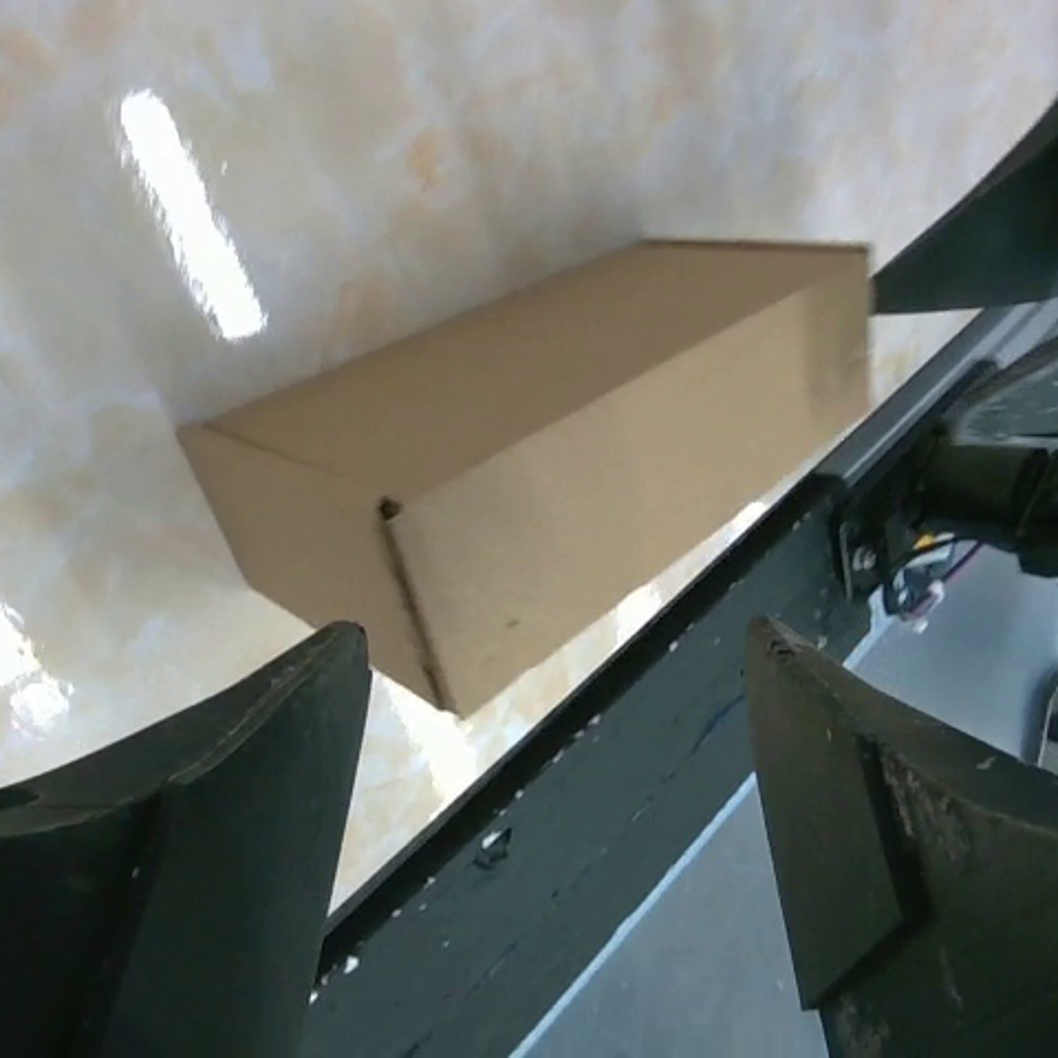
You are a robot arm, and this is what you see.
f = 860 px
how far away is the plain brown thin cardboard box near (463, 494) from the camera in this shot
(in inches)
6.9 inches
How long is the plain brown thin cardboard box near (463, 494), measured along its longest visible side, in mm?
187 millimeters
